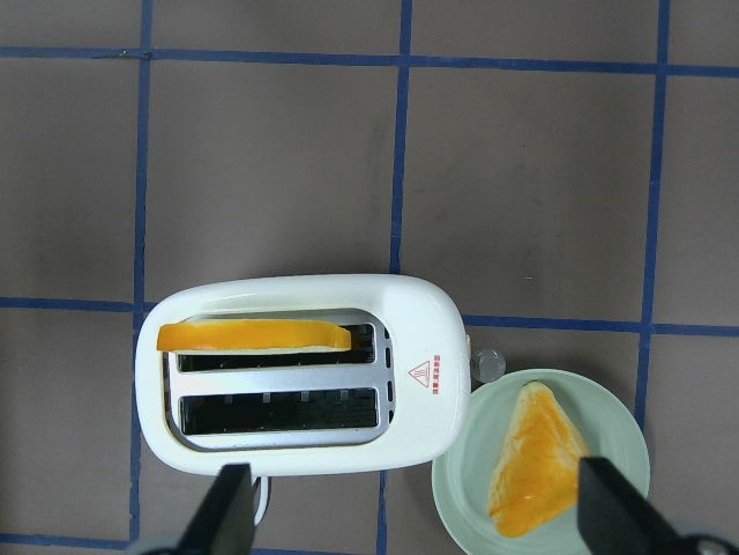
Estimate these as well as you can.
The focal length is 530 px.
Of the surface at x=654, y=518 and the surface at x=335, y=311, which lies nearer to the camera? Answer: The surface at x=654, y=518
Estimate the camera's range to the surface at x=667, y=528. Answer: Approx. 11.2 cm
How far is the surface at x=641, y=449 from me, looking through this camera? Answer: Approx. 48.7 cm
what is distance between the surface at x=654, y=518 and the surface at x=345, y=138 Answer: Approx. 43.9 cm
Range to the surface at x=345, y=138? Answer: Approx. 50.3 cm
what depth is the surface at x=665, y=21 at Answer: Approx. 49.0 cm
